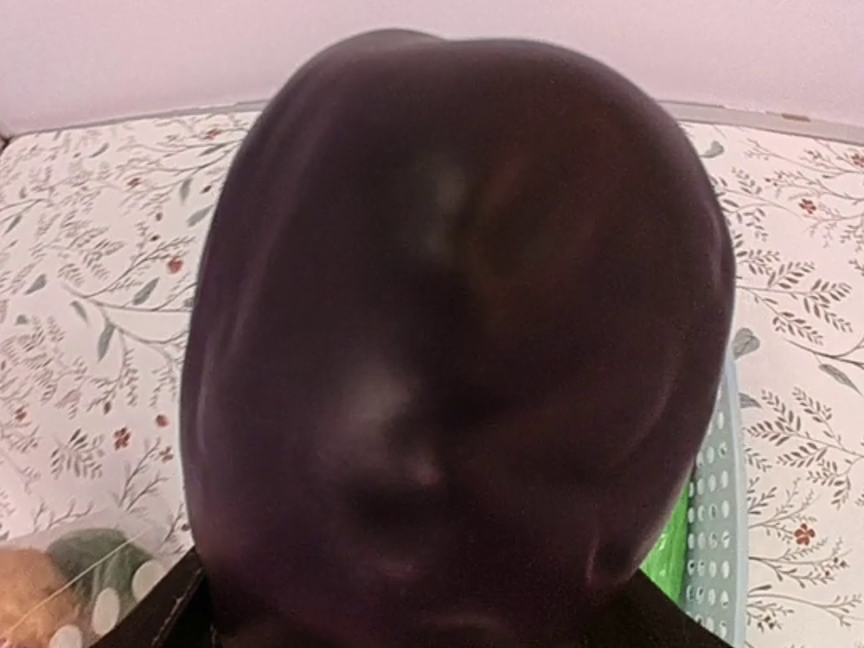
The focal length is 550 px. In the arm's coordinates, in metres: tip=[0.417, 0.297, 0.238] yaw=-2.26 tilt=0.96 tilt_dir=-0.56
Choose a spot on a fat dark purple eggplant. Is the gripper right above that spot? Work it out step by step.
Fat dark purple eggplant: pixel (463, 312)
Where the gripper would land: (399, 557)
Offset right in the picture ~ 0.019 m
Offset up in the picture ~ 0.024 m
Picture right, in the arm's axes = (cos(yaw), sin(yaw)) = (cos(-2.26), sin(-2.26)) = (-0.636, -0.772)
Picture up, in the arm's axes = (-sin(yaw), cos(yaw)) = (0.772, -0.636)
Move = offset right * picture right + offset up * picture up = 0.019 * (-0.636, -0.772) + 0.024 * (0.772, -0.636) = (0.006, -0.030) m
Goal = tip + move = (0.417, 0.297) + (0.006, -0.030) = (0.423, 0.267) m
Length of the move = sqrt(0.006**2 + (-0.030)**2) = 0.031 m
Lined up (within 0.02 m)? 0.031 >= 0.02, so no
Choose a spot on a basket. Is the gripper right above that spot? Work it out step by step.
Basket: pixel (716, 530)
Where the gripper would land: (399, 557)
Offset right in the picture ~ 0.124 m
Offset up in the picture ~ -0.006 m, ignoring height (the point only appears above the landing spot because of the viewpoint)
Picture right, in the arm's axes = (cos(yaw), sin(yaw)) = (cos(-2.26), sin(-2.26)) = (-0.636, -0.772)
Picture up, in the arm's axes = (-sin(yaw), cos(yaw)) = (0.772, -0.636)
Move = offset right * picture right + offset up * picture up = 0.124 * (-0.636, -0.772) + (-0.006) * (0.772, -0.636) = (-0.083, -0.092) m
Goal = tip + move = (0.417, 0.297) + (-0.083, -0.092) = (0.334, 0.205) m
Length of the move = sqrt((-0.083)**2 + (-0.092)**2) = 0.124 m
Lined up (within 0.02 m)? 0.124 >= 0.02, so no
